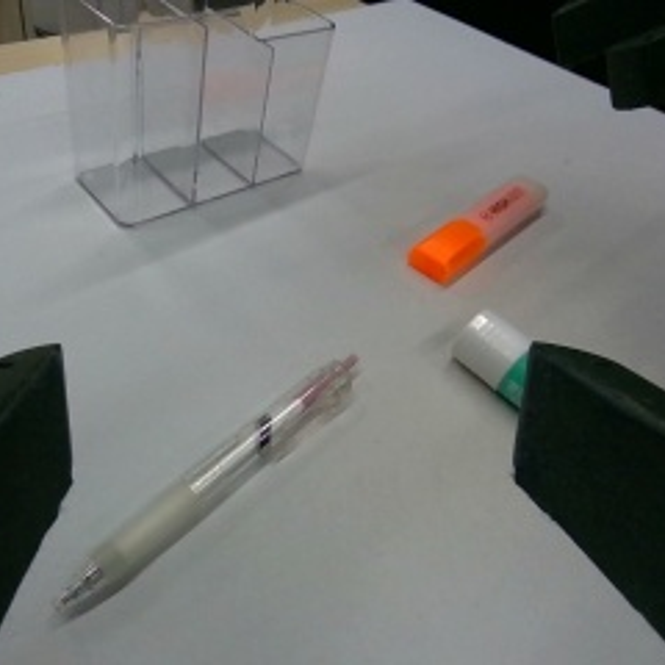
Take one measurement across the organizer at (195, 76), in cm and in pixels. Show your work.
True size ≈ 13.1 cm
Edges: (70, 112), (314, 112)
Apparent size = 314 − 70 = 244 px
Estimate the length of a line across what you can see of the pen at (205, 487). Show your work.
True size ≈ 14.8 cm
Edges: (59, 606), (356, 365)
Apparent size = √((356 − 59)² + (606 − 365)²) = 382 px
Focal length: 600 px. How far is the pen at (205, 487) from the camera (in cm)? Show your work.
Distance from the camera = focal length × true size / apparent size = 600 × 14.8 / 382 = 23.2 cm
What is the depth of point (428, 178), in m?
0.390
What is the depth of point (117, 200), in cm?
31.0
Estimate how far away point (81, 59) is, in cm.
28.0
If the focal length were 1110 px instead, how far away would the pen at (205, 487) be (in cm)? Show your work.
Distance from the camera = focal length × true size / apparent size = 1110 × 14.8 / 382 = 43.0 cm
